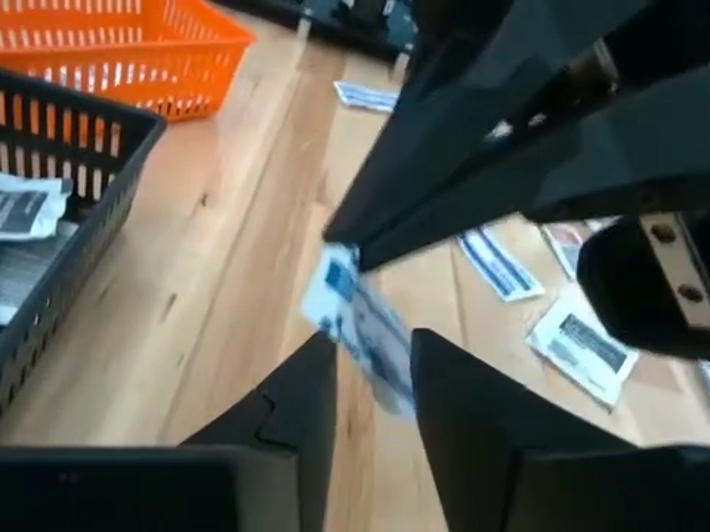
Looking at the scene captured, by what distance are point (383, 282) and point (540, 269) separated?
0.12 meters

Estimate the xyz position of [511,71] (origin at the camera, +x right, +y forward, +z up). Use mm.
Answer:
(29, 92, 37)

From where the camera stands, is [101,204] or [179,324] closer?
[101,204]

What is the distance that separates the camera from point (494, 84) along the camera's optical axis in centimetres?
9.2

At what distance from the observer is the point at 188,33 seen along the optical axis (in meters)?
0.33

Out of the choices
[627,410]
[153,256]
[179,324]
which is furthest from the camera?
[627,410]

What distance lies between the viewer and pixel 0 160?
211 millimetres

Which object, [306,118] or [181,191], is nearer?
[181,191]

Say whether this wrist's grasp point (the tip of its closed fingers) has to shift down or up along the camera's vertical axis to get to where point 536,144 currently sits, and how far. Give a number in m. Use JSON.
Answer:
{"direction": "up", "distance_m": 0.044}

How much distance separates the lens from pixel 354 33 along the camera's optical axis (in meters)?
0.49

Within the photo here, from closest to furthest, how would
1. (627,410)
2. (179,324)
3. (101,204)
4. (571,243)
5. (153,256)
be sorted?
(101,204) → (179,324) → (153,256) → (627,410) → (571,243)

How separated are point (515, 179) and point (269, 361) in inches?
5.33

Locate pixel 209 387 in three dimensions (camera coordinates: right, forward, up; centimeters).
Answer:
(-5.6, 18.1, -4.7)

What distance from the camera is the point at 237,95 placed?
0.36 m

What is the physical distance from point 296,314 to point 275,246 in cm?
4.7

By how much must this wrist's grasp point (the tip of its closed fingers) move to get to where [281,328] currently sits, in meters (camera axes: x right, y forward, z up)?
(-0.038, 0.104, -0.008)

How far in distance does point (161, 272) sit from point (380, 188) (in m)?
0.16

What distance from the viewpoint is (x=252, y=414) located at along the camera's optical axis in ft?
0.21

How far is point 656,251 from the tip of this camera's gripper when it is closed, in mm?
83

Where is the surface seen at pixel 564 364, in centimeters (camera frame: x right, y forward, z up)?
(10.9, 25.4, -5.1)

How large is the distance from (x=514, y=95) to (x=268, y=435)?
76 mm

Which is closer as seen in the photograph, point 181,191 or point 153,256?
point 153,256

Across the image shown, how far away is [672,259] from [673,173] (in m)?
0.04

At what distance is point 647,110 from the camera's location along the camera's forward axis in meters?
0.10

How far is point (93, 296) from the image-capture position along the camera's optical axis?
7.62 inches

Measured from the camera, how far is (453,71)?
0.10 metres

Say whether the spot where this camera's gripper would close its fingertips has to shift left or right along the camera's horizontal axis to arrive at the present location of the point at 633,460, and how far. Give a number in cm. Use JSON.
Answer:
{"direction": "right", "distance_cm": 1.8}
